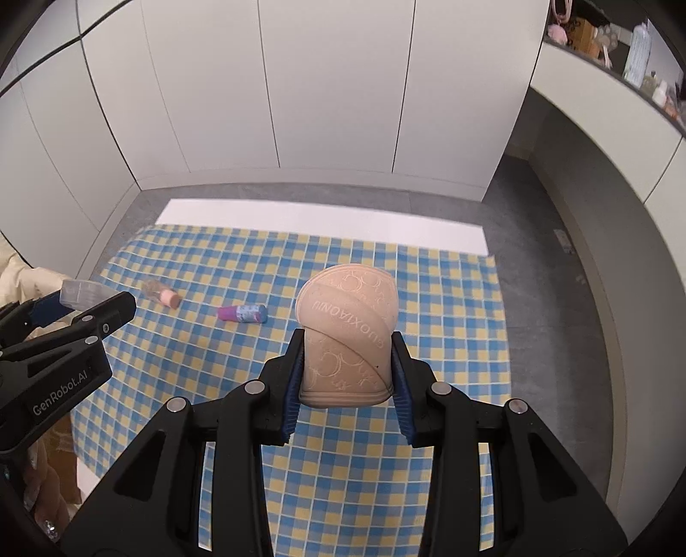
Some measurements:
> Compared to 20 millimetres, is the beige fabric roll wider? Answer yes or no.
Yes
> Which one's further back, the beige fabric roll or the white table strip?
The white table strip
